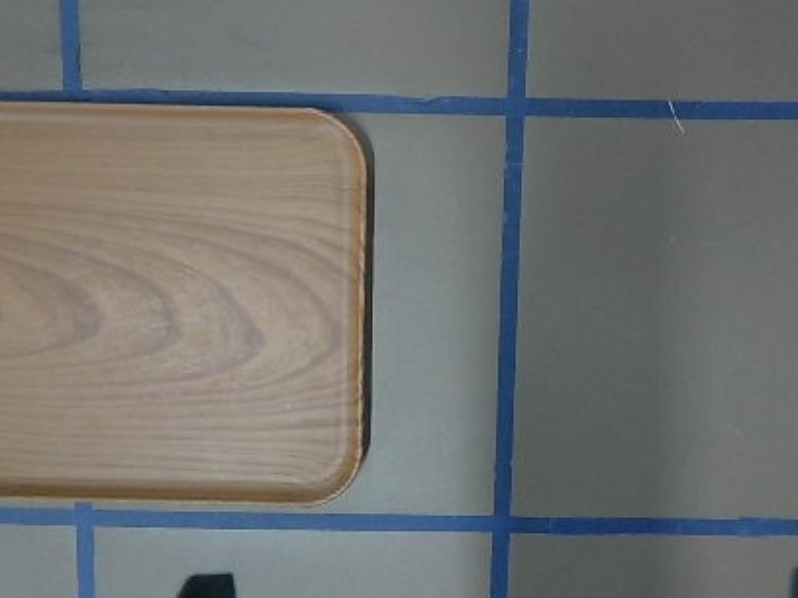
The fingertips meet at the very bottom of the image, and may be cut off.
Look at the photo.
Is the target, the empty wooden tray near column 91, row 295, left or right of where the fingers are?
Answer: Left!
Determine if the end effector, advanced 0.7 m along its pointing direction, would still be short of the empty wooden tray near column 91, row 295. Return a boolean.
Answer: False
